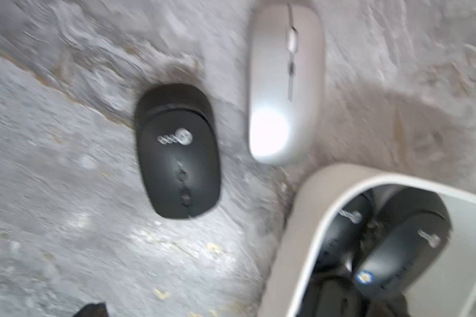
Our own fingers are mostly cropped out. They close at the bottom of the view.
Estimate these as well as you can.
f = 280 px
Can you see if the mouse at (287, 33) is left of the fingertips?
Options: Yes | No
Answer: No
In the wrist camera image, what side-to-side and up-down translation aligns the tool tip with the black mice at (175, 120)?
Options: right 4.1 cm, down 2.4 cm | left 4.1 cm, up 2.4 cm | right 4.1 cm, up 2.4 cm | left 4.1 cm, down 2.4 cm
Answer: left 4.1 cm, up 2.4 cm
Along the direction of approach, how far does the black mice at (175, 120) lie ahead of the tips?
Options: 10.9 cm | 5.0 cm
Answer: 10.9 cm
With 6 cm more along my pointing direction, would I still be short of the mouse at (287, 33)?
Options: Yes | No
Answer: Yes
